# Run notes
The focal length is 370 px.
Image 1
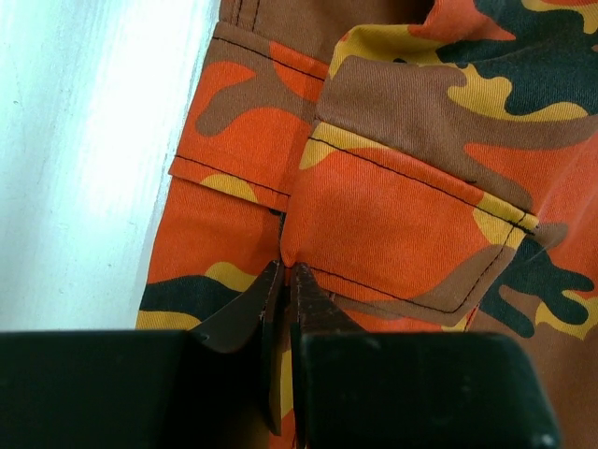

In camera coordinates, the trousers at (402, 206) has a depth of 140 millimeters.
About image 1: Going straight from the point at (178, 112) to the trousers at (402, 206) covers 95 millimeters.
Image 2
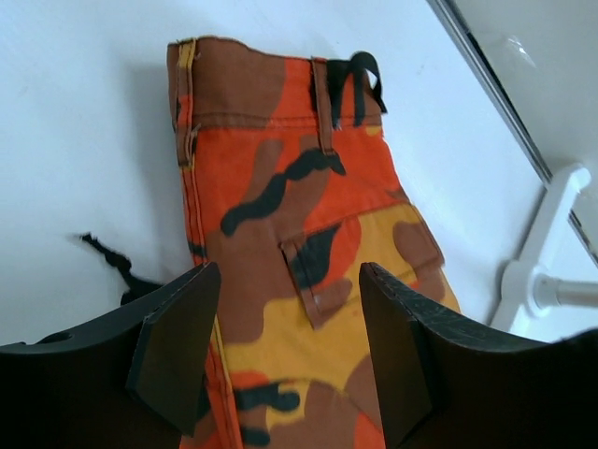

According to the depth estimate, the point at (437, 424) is 69 millimeters from the camera.
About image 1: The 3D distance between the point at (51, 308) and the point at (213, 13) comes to 131 millimeters.
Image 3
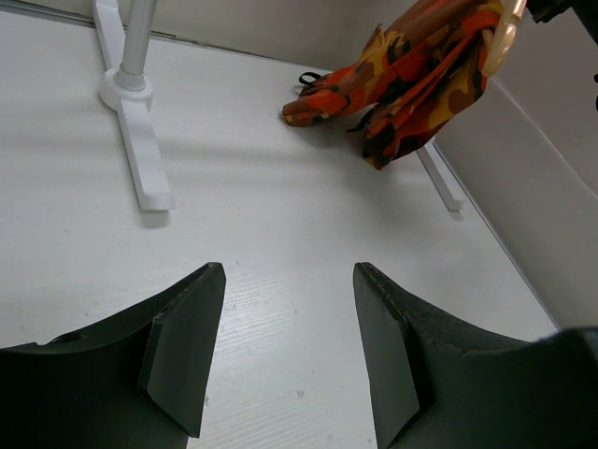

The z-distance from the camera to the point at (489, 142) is 709 millimeters.
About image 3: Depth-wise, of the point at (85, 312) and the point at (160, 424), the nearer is the point at (160, 424).
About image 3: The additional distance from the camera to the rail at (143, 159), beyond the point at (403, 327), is 312 millimeters.
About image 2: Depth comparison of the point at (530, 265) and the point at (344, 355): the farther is the point at (530, 265).
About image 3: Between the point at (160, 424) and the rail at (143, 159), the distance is 359 millimeters.
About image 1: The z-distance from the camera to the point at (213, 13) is 144 millimeters.
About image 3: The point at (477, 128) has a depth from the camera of 727 millimeters.
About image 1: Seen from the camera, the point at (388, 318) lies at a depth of 154 millimeters.
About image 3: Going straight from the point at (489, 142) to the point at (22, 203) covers 744 millimeters.
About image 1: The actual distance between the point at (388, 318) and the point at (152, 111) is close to 127 millimeters.
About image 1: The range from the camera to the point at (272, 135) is 144 millimeters.
